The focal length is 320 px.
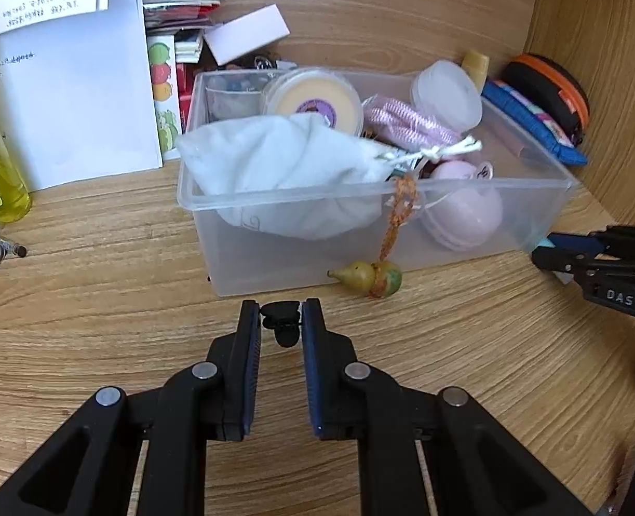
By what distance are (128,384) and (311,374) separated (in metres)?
0.10

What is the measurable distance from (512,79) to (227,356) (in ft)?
1.70

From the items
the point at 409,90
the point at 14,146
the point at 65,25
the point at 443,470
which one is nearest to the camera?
the point at 443,470

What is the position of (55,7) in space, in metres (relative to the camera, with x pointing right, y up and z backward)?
(-0.140, 0.135, -0.086)

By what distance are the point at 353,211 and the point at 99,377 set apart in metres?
0.15

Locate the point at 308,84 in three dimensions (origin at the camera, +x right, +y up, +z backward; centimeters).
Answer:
(-0.3, 10.5, -17.4)

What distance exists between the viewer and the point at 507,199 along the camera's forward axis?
0.527 feet

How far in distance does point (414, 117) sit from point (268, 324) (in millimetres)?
163

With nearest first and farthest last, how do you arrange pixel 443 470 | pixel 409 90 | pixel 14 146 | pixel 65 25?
1. pixel 443 470
2. pixel 65 25
3. pixel 14 146
4. pixel 409 90

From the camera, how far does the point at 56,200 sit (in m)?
0.20

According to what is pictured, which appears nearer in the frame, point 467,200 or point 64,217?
point 467,200

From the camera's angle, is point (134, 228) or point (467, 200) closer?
point (467, 200)

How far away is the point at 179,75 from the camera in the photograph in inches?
7.90

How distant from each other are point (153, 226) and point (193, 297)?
67 mm

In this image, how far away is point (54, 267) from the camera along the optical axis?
15.8 centimetres

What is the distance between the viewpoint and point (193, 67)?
0.23 metres

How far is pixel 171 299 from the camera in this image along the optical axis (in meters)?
0.16

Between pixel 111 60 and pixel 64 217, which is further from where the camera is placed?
pixel 64 217

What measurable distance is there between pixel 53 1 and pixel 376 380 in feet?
0.76

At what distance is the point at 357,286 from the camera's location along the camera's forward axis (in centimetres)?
16.6

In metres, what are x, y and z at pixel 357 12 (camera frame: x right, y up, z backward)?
(0.056, 0.283, -0.291)

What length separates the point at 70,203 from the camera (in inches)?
7.73

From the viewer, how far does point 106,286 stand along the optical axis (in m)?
0.16
